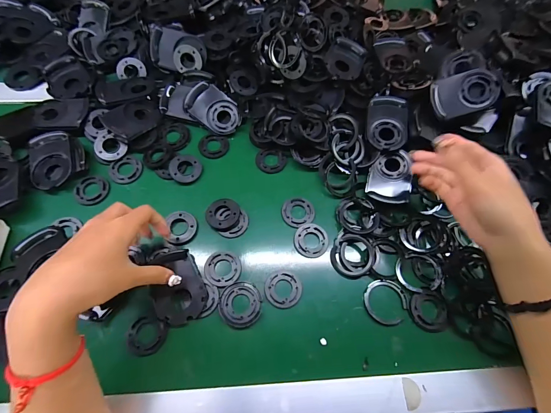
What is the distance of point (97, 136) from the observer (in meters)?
0.43

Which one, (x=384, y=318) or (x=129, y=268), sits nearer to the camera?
(x=129, y=268)

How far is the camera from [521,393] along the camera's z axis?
30.9 cm

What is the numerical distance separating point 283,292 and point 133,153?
0.29 meters

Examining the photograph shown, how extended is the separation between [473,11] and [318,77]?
11.55 inches

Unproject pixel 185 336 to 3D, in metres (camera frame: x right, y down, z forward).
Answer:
(-0.100, 0.144, 0.325)

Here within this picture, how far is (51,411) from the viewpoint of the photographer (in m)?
0.23

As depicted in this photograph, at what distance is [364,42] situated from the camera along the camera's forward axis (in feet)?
1.62

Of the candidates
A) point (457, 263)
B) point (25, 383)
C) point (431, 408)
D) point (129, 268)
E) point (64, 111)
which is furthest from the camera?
point (64, 111)

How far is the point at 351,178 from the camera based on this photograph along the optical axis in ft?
1.35

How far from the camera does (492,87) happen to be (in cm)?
39.1

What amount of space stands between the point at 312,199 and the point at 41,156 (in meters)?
0.38

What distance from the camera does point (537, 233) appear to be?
10.67 inches

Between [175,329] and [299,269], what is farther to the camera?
[299,269]

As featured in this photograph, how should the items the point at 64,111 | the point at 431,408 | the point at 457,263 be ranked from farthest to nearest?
the point at 64,111 > the point at 457,263 > the point at 431,408

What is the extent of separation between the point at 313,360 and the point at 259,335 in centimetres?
6.4

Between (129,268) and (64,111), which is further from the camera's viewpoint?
(64,111)

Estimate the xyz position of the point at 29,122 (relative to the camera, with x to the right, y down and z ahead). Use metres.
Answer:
(-0.362, -0.124, 0.431)

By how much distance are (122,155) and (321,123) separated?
0.29m

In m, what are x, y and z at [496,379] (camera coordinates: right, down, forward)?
(0.241, 0.188, 0.319)

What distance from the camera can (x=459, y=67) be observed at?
16.15 inches

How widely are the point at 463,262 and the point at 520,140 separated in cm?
20.4

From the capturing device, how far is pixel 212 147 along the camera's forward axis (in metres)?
0.44
